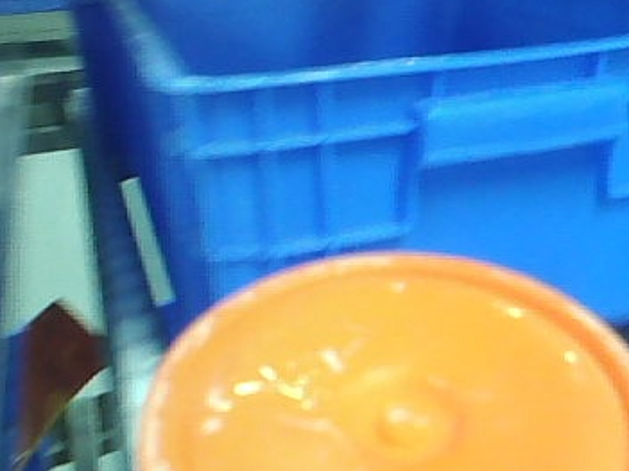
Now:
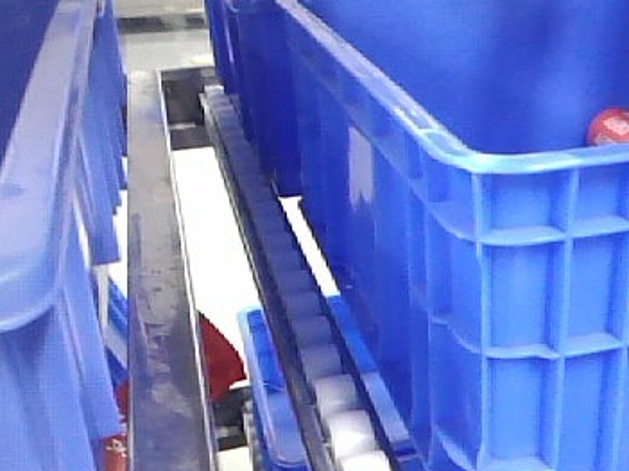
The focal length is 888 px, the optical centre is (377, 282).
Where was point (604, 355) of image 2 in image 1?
[317, 256]
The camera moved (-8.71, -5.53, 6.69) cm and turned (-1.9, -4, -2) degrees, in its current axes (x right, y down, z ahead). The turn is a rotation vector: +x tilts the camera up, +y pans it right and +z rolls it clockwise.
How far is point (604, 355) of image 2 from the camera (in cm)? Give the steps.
In image 1: (317, 256)
Lens distortion: small
Corrected for the turn = (317, 256) rotated by (1.9, 4, 2) degrees = (380, 226)
Disparity in x = 380 - 604 = -224 px
Pixels from centre = 380 - 377 = 3 px
Depth = (focal length * move right - pixels from centre * move ahead) / disparity = (888 * (-8.71) - 3 * 6.69) / (-224) = (-7734.48 - 20.07) / (-224) = -7754.55 / (-224) = 34.6 cm
